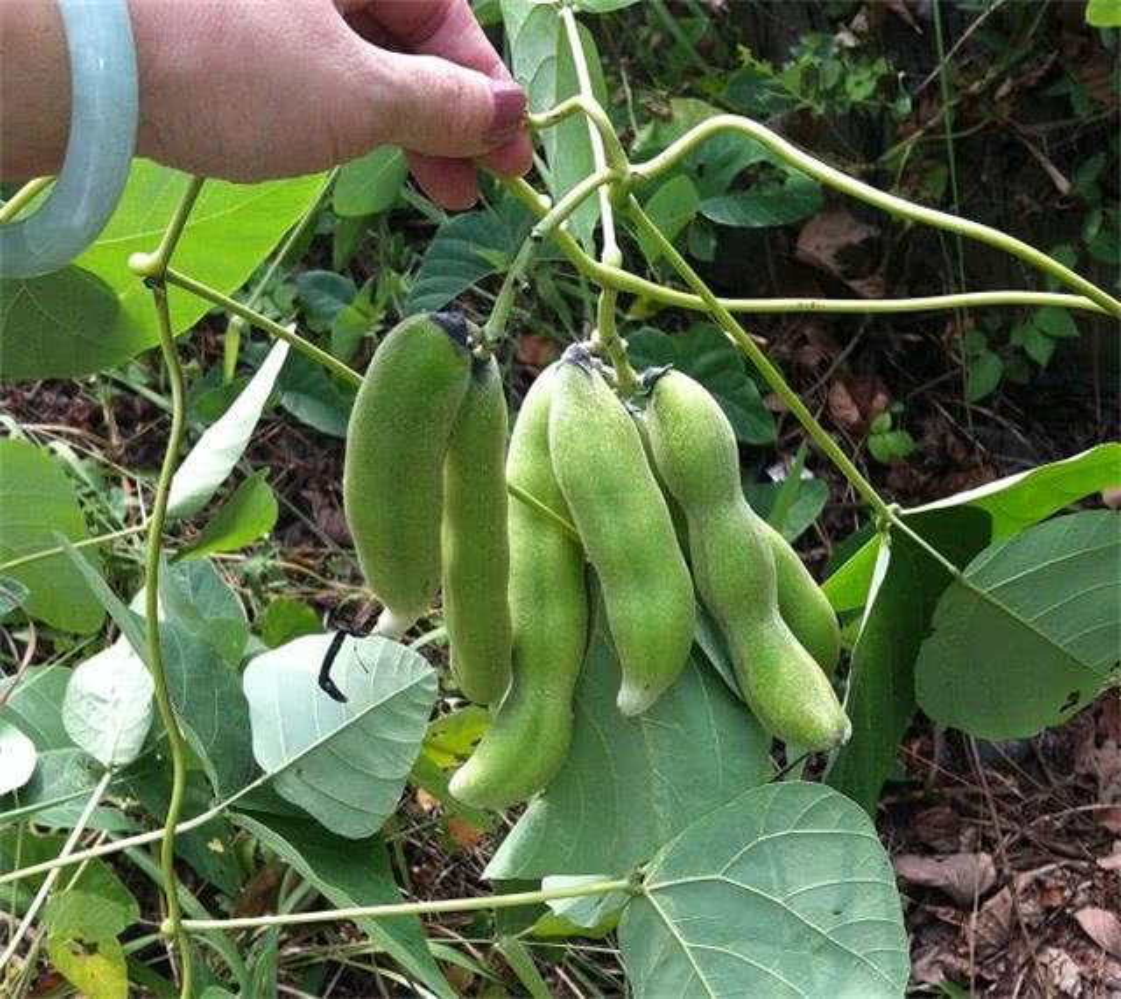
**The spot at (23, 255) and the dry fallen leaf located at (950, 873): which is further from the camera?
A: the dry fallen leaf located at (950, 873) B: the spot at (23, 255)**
A

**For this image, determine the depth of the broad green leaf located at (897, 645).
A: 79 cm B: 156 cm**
A

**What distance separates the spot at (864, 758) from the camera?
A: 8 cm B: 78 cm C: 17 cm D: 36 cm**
B

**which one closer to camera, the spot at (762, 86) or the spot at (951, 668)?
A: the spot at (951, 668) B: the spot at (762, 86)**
A

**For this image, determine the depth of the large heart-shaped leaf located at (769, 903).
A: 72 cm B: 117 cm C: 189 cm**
A

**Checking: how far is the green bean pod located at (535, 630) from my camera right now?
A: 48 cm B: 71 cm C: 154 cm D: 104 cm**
B

